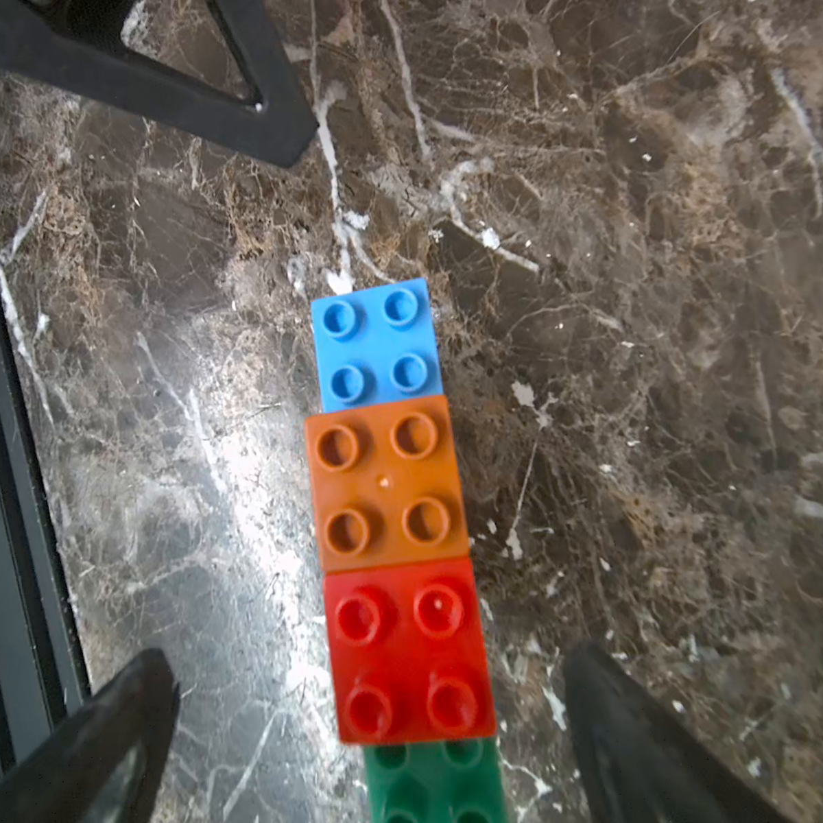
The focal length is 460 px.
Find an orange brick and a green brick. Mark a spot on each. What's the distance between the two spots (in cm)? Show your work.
Orange brick: at (384, 485), depth ≈ 9.4 cm
Green brick: at (433, 784), depth ≈ 10.0 cm
Offset in the image plane ≈ 6.2 cm
Depth offset = 10.0 − 9.4 = 0.6 cm
Straight-line distance = √(offset in the image plane² + depth offset²) = √(6.2² + 0.6²) = 6.2 cm
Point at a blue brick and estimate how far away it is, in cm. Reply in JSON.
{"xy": [377, 346], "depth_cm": 11.8}
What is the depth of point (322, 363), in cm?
12.0
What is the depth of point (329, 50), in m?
0.218
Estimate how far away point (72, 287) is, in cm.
22.7
